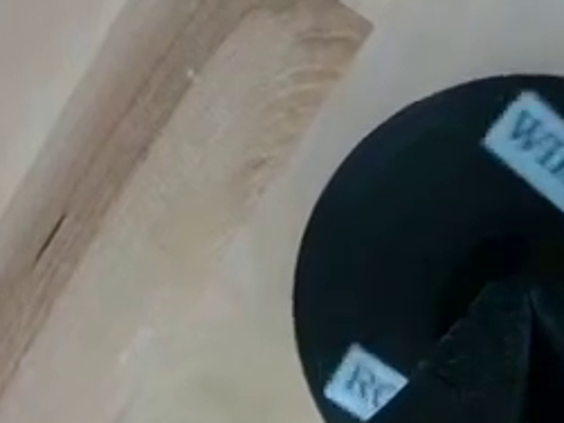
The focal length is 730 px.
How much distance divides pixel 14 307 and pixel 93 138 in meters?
0.04

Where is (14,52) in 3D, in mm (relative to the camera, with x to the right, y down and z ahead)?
(-50, -31, 153)

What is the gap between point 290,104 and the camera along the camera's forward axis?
0.14 meters

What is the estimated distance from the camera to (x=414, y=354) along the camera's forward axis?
0.12 m

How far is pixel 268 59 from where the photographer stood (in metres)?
0.14

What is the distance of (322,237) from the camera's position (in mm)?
121

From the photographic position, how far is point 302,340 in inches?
4.93

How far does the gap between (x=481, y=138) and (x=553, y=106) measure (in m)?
0.01

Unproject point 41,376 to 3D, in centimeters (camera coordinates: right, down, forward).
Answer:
(-4.6, 3.2, 15.7)

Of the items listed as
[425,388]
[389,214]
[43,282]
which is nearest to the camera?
[425,388]

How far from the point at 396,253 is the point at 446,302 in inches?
0.43

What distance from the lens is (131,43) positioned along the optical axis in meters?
0.14

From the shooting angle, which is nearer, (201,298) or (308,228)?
(308,228)

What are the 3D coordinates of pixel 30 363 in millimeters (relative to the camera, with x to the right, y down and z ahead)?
(-48, 30, 157)

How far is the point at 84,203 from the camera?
15.1 centimetres

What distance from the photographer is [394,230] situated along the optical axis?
0.376 ft

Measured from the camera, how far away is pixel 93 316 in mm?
152

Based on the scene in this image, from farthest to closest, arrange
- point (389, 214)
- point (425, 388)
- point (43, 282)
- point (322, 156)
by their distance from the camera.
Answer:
1. point (43, 282)
2. point (322, 156)
3. point (389, 214)
4. point (425, 388)

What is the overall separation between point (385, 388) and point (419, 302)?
0.02 meters

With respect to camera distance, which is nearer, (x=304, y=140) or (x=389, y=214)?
(x=389, y=214)

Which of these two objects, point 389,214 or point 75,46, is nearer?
point 389,214

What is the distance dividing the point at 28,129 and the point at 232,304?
0.05 m

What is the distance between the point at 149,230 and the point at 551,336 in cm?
8.9
